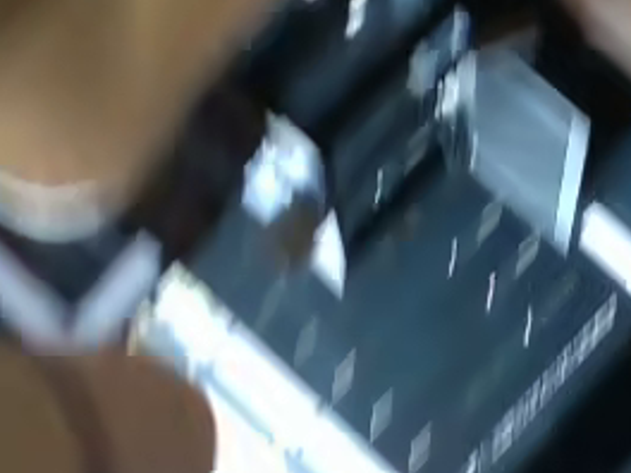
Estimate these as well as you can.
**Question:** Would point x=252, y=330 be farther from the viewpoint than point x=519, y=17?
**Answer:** Yes.

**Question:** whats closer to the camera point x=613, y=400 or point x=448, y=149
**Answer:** Point x=448, y=149.

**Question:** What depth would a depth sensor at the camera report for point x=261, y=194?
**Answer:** 6.7 ft.

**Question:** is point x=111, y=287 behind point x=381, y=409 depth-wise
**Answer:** No.

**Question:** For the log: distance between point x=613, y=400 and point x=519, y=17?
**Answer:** 2.7 ft.

